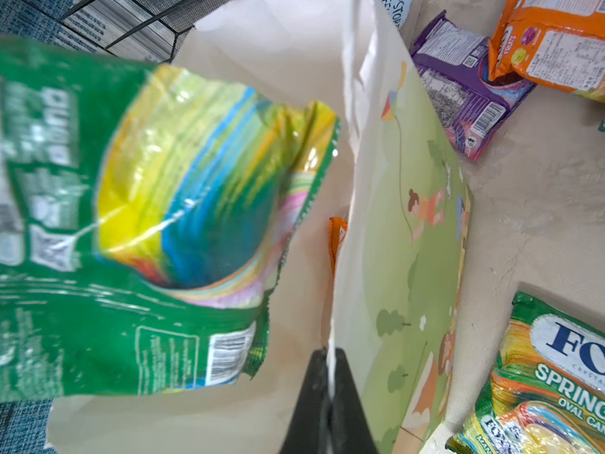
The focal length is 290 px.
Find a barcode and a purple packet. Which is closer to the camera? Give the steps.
Barcode: at (229, 345), depth ≈ 10.6 cm
Purple packet: at (474, 102), depth ≈ 31.3 cm
Depths: 10.6 < 31.3
Closer: barcode
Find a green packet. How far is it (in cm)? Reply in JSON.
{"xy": [117, 185], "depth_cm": 7.2}
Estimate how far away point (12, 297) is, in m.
0.082
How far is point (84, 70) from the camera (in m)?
0.060
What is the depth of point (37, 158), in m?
0.065
